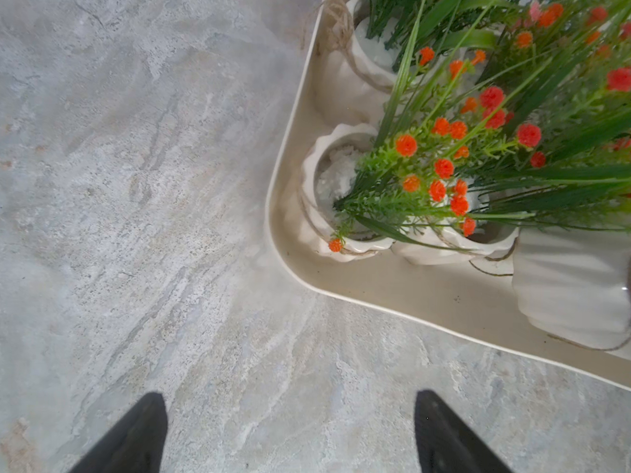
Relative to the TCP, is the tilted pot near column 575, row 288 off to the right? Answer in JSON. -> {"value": true}
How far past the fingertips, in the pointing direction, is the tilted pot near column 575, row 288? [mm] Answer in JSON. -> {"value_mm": 96}
